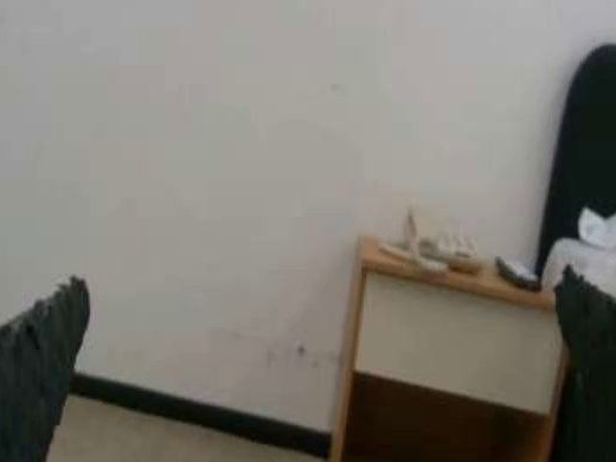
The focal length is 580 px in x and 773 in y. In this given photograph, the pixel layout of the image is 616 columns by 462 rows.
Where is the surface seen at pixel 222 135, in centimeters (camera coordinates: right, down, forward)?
(-21.3, -17.4, 143.1)

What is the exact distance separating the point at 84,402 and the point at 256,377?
45.0 cm

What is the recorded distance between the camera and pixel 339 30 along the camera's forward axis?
139.5cm

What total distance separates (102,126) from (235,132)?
33.6cm

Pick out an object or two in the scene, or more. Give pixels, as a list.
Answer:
- wooden nightstand (446, 410)

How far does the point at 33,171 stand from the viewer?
1.464 meters

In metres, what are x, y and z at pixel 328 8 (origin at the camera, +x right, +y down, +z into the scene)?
(0.045, -0.385, 1.393)

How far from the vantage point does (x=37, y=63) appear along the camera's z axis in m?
1.444

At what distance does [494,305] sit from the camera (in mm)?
1083

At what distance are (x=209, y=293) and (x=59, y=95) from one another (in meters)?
0.524

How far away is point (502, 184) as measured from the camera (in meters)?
1.403

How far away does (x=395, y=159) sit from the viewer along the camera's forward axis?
1412 millimetres

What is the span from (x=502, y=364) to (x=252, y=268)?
0.628 metres

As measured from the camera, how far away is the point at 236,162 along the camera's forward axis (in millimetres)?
1434

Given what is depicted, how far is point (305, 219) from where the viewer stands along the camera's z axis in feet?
4.704
